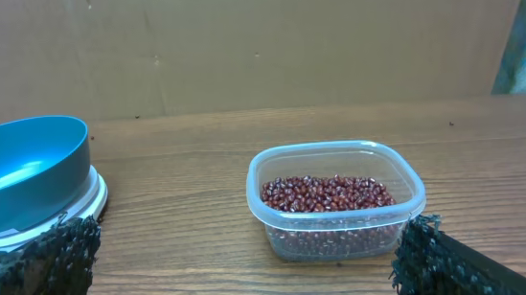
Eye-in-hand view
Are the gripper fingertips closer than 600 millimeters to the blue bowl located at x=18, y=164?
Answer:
Yes
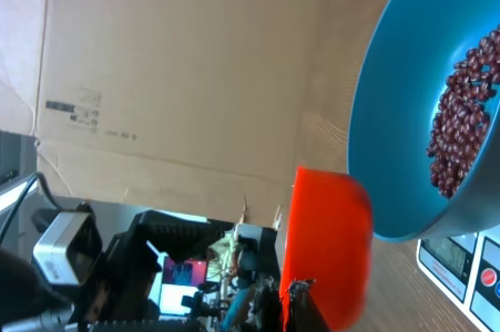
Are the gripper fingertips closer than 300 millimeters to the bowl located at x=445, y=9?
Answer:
Yes
